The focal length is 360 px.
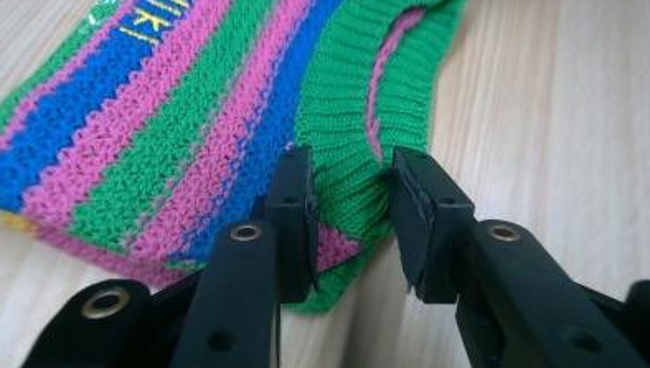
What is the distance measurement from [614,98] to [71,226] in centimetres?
20.8

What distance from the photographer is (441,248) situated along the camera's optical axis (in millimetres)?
77

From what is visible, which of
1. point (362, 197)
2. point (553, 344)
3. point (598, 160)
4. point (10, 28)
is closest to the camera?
point (553, 344)

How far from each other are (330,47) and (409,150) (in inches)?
2.50

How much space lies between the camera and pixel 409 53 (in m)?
0.145

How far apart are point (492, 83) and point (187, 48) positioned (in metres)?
0.126

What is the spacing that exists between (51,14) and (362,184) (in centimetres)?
17.4

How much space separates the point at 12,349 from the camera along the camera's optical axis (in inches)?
4.27

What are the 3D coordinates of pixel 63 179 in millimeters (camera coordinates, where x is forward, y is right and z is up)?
(114, -84, 2)

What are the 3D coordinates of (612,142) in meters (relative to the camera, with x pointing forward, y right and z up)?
(0.137, 0.112, 0.016)

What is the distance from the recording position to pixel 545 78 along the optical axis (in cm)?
15.3

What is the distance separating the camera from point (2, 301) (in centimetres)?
11.4

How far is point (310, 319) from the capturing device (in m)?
0.113

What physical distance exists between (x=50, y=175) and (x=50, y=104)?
0.089ft

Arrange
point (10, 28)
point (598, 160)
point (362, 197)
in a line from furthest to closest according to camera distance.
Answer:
point (10, 28) > point (598, 160) > point (362, 197)

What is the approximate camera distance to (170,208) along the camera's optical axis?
10.4 cm

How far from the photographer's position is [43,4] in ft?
0.566

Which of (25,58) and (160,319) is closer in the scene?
(160,319)

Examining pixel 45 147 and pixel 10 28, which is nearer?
pixel 45 147

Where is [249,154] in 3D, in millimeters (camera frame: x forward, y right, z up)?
(112, -23, 9)

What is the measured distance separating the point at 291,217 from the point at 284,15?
107 millimetres

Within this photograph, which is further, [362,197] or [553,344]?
[362,197]

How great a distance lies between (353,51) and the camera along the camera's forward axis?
140 mm
